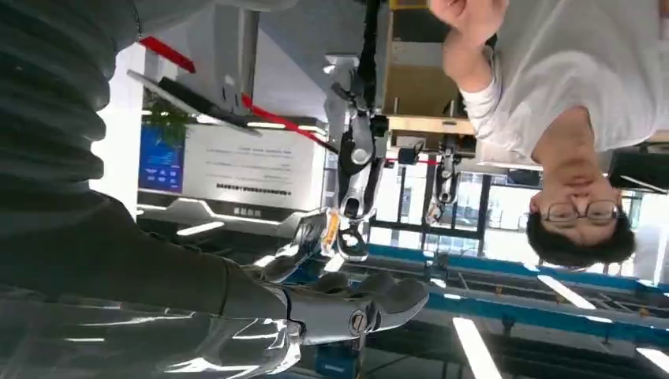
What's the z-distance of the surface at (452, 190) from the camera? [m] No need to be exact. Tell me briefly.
4.2 m from the camera.
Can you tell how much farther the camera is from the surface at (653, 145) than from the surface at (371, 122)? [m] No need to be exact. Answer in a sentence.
It's 0.6 m farther away.
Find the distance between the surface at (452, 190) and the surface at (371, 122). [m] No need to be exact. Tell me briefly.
Approximately 2.6 m.
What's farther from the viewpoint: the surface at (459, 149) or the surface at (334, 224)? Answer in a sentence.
My answer is the surface at (459, 149).
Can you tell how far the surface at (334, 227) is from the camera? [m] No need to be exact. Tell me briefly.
Roughly 2.1 m.
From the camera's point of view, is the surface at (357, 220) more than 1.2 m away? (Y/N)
Y
